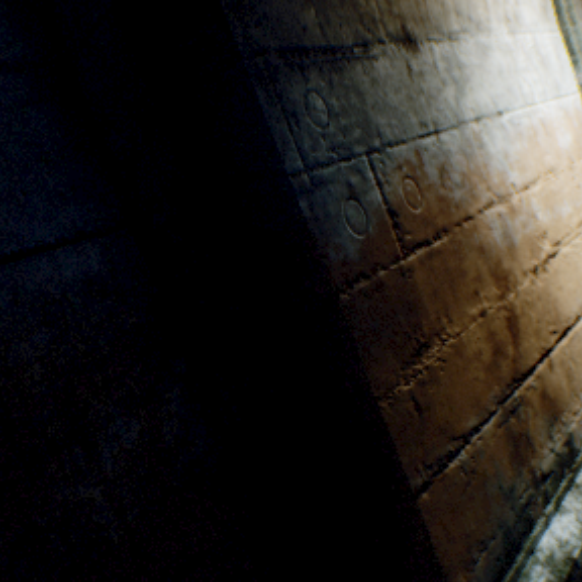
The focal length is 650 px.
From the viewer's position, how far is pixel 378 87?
2287 millimetres

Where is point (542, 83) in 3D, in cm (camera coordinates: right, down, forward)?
(123, -99, 357)

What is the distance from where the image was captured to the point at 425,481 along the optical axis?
6.23 ft

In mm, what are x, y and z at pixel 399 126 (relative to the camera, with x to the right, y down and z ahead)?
(347, -529, 2324)

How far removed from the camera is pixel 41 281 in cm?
115

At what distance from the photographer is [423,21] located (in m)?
2.68

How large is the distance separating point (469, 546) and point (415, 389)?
1.73 ft

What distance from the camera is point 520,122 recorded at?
10.5 ft

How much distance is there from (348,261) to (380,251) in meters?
0.18

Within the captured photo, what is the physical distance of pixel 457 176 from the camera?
257cm

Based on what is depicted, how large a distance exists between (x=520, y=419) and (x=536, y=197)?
44.7 inches

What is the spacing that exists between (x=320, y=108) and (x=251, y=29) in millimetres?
296

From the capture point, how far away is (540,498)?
7.98 feet

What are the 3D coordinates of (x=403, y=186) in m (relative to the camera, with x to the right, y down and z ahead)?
(0.35, -0.32, 2.24)

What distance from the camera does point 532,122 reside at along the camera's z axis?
10.9 feet

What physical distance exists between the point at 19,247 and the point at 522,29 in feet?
10.2

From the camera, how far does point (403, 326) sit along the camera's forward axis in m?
2.02
